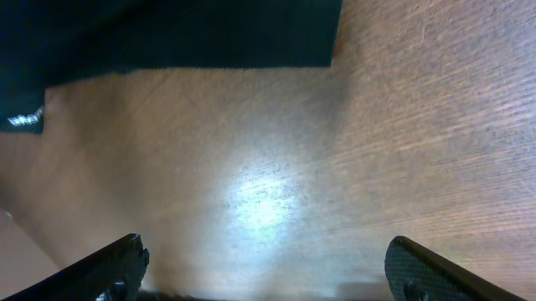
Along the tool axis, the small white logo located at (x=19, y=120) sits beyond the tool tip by 26.4 centimetres.
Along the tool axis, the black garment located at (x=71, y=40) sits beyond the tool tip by 17.0 centimetres.
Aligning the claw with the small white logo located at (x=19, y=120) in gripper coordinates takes 32.6 centimetres left and 4.2 centimetres down.
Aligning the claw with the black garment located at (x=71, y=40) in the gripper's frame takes 16.4 centimetres left and 6.1 centimetres up.
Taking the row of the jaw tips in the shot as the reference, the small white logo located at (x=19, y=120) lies above it.
